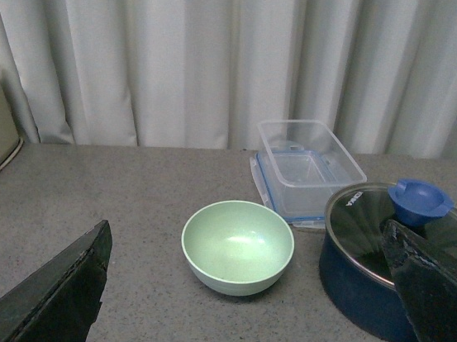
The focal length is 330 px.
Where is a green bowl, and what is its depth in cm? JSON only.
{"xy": [238, 243], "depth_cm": 45.2}
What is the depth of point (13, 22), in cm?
54.7
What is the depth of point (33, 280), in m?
0.07
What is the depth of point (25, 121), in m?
0.69
